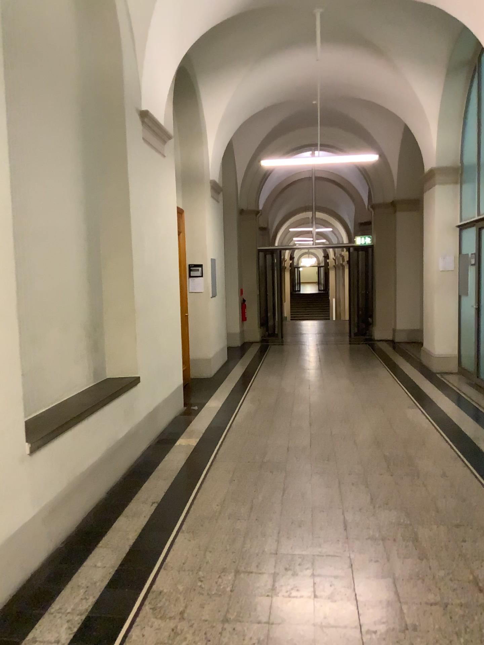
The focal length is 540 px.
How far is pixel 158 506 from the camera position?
11.9ft

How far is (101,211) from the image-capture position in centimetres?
450

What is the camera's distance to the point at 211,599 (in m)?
2.55

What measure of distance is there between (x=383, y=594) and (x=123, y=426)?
247 centimetres

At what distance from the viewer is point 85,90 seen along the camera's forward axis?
14.3 ft

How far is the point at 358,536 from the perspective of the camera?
3.12 metres

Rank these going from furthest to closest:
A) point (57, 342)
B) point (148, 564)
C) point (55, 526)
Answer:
point (57, 342)
point (55, 526)
point (148, 564)

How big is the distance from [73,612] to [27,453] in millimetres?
809

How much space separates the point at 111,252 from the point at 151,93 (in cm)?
159

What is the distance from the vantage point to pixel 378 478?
156 inches

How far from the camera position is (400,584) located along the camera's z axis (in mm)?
2646

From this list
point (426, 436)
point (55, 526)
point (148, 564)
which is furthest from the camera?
point (426, 436)

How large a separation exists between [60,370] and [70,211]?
46.7 inches

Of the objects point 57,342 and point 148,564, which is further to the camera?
point 57,342

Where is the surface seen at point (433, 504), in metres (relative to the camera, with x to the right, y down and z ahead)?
(1.27, 1.24, 3.53)

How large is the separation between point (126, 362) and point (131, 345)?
0.52 ft

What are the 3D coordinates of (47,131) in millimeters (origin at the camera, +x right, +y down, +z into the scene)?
(-1285, -1227, 3559)

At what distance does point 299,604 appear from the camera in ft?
8.20

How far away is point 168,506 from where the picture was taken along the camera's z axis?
3.62 meters

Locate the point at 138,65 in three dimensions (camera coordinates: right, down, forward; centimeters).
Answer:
(-89, -218, 467)

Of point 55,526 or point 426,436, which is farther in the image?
point 426,436

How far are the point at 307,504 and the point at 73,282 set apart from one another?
2315 millimetres
